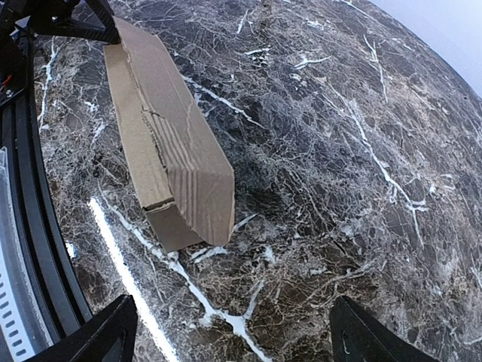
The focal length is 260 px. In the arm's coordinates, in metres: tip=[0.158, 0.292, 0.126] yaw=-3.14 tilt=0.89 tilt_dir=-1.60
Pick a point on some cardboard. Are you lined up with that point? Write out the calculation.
Cardboard: at (181, 171)
Spot straight below the gripper: (230, 304)
Offset right in the picture: about -0.025 m
Offset up in the picture: about 0.063 m
Picture right, in the arm's axes = (cos(yaw), sin(yaw)) = (cos(-3.14), sin(-3.14)) = (-1.000, -0.002)
Picture up, in the arm's axes = (-sin(yaw), cos(yaw)) = (0.002, -1.000)
Move = offset right * picture right + offset up * picture up = -0.025 * (-1.000, -0.002) + 0.063 * (0.002, -1.000) = (0.025, -0.063) m
New position = tip + move = (0.158, 0.292) + (0.025, -0.063) = (0.183, 0.229) m
Length of the move = sqrt(0.025^2 + (-0.063)^2) = 0.068 m
Lined up (within 0.02 m)? 0.068 >= 0.02, so no
